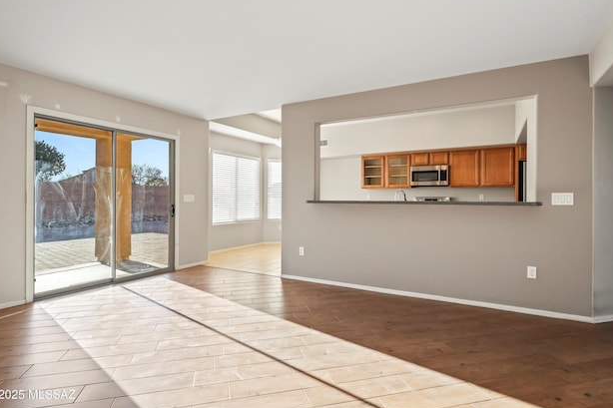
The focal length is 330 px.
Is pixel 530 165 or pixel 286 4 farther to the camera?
pixel 530 165

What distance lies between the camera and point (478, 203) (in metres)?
3.60

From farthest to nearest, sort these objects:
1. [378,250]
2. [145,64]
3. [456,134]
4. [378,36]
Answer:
1. [456,134]
2. [378,250]
3. [145,64]
4. [378,36]

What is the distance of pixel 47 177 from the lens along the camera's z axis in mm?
3953

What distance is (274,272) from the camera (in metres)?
5.32

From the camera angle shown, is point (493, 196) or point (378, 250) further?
point (493, 196)

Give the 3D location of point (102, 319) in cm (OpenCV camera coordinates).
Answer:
(-197, 112, 323)

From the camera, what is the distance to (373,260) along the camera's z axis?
171 inches

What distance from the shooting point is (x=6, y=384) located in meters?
2.12

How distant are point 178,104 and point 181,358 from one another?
378 cm

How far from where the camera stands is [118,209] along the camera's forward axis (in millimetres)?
4721

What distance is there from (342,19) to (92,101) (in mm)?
3485

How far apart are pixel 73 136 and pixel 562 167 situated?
18.4ft

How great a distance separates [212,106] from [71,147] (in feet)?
6.34

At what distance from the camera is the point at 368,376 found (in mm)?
2210

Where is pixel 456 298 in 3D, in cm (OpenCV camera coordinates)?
(173, 109, 384)

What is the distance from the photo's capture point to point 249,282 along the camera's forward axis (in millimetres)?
4685

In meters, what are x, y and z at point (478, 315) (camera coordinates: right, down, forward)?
(1.75, 1.14, 3.39)

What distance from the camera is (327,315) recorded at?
3.38m

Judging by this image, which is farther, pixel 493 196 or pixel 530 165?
pixel 493 196

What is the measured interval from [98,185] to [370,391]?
4253mm

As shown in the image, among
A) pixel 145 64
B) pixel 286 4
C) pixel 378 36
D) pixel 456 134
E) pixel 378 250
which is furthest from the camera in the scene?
pixel 456 134

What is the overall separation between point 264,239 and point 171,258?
3520 millimetres
